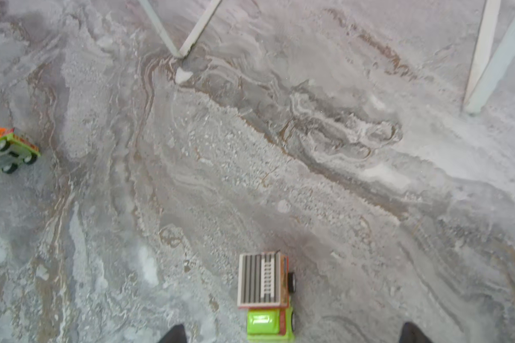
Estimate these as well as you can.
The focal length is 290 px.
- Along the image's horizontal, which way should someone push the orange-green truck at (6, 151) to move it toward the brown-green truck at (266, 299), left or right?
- right
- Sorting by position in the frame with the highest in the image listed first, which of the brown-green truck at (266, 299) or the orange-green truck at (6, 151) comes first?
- the orange-green truck
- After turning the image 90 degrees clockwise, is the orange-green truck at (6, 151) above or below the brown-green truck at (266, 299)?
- above
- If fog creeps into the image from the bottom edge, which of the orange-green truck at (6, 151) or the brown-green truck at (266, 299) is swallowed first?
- the brown-green truck
